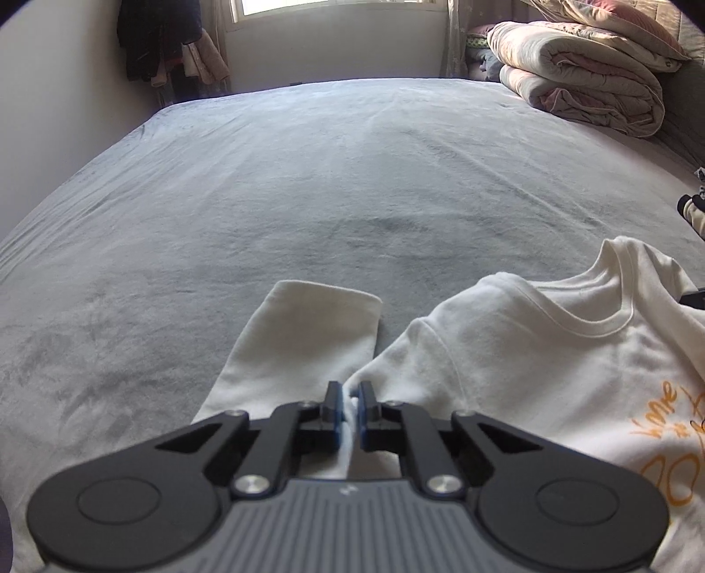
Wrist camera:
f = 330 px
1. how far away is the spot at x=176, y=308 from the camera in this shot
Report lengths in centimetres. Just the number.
23.5
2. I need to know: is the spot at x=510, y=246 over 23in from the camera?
no
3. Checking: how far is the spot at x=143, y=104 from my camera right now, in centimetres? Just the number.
162.4
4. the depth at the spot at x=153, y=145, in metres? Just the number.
0.704
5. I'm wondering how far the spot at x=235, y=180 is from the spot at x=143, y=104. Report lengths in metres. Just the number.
2.160
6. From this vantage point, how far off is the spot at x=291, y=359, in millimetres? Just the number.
183
